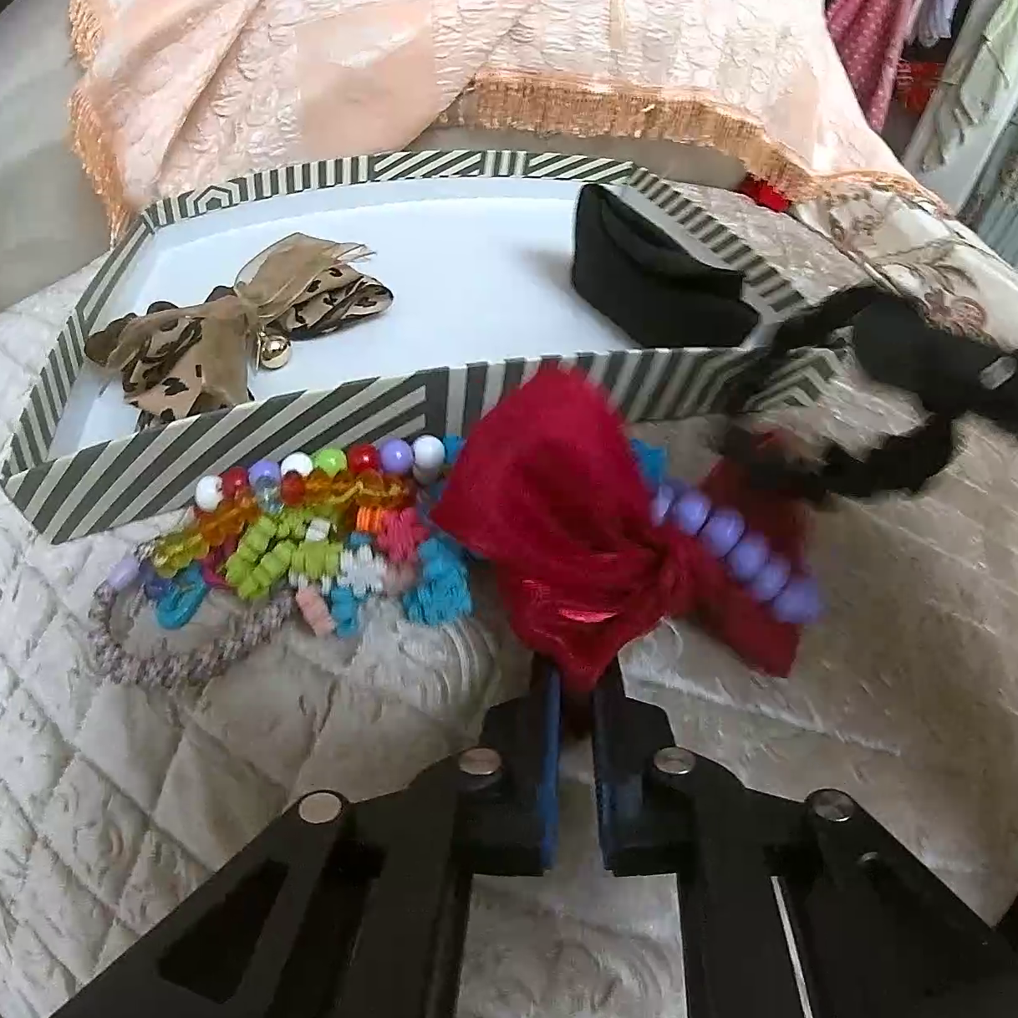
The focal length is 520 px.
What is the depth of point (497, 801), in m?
0.074
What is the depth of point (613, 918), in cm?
9.6
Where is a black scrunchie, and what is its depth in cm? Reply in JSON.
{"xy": [870, 464], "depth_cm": 11.4}
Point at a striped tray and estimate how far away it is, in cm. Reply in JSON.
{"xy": [201, 447], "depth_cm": 11.2}
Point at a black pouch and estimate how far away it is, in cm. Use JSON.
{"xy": [661, 280], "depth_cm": 18.8}
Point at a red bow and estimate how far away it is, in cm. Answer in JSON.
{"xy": [561, 514], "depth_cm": 10.8}
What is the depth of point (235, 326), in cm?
13.4
